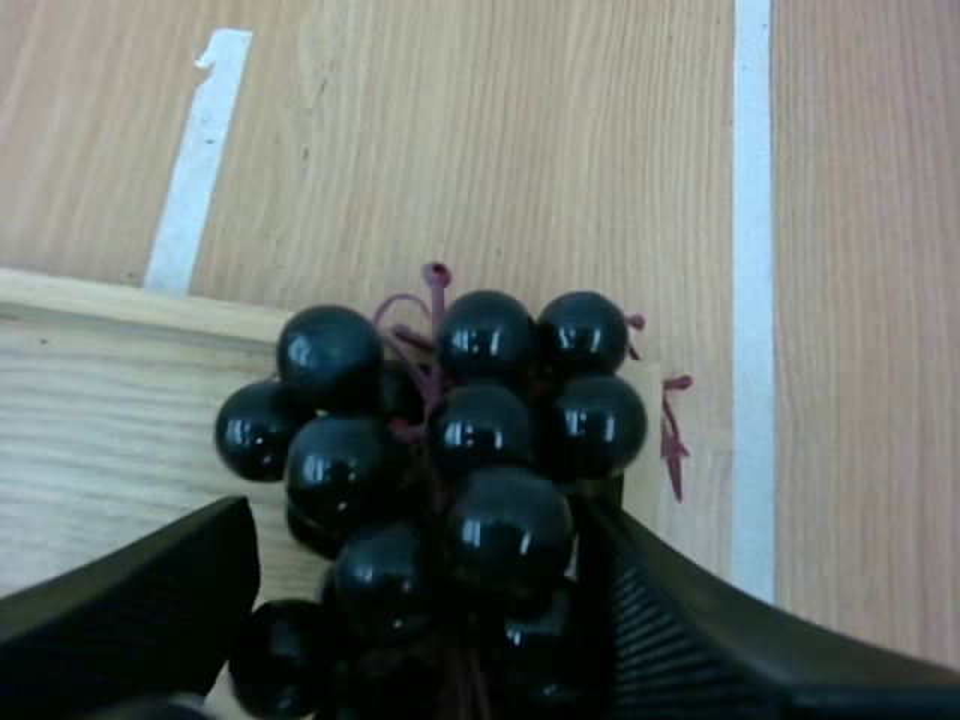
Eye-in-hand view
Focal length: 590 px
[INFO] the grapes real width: 18 mm.
